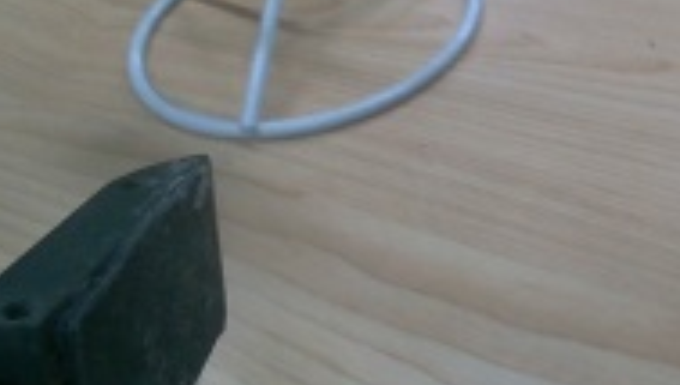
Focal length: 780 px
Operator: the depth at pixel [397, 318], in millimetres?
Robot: 206 mm or so.
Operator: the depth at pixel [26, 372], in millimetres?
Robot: 68 mm or so.
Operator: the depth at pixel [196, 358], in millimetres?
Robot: 95 mm or so.
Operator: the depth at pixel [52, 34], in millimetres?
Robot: 346 mm or so.
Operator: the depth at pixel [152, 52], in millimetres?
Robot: 319 mm or so.
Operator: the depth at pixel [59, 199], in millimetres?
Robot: 270 mm or so.
